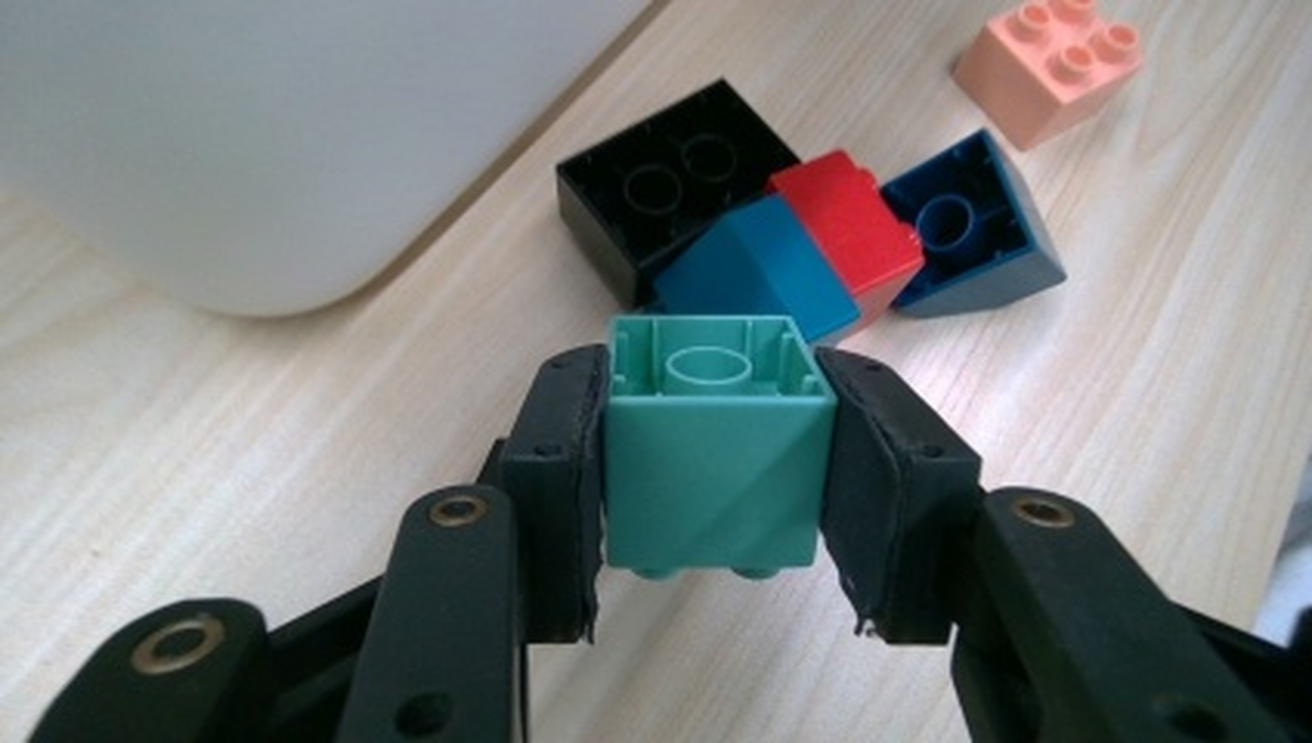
more distant: the black brick at [682, 178] or the teal brick at [713, 450]	The black brick.
the teal brick at [713, 450] width, estimated	27 millimetres.
Euclidean distance the teal brick at [713, 450] to the black brick at [682, 178]	89 millimetres.
